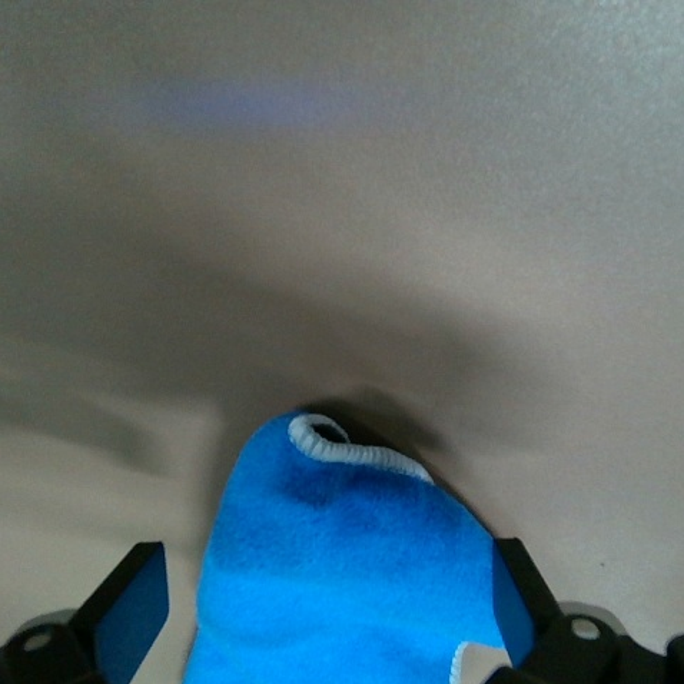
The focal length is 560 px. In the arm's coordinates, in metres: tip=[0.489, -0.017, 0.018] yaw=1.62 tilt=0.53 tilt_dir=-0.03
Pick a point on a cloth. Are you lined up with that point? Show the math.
Cloth: at (338, 571)
Spot straight below the gripper: (331, 547)
Gap right in the picture ≈ 0.002 m
Gap up in the picture ≈ 0.007 m (measured parallel to the ground, though from here the point appears below the landing spot)
Picture right, in the arm's axes = (cos(yaw), sin(yaw)) = (cos(1.62), sin(1.62)) = (-0.049, 0.999)
Picture up, in the arm's axes = (-sin(yaw), cos(yaw)) = (-0.999, -0.049)
Move = gap right * picture right + gap up * picture up = 0.002 * (-0.049, 0.999) + 0.007 * (-0.999, -0.049) = (-0.007, 0.002) m
Target = tip + move = (0.489, -0.017) + (-0.007, 0.002) = (0.482, -0.015) m
Length of the move = sqrt((-0.007)^2 + 0.002^2) = 0.007 m
Lined up (within 0.02 m)? 0.007 < 0.02, so yes
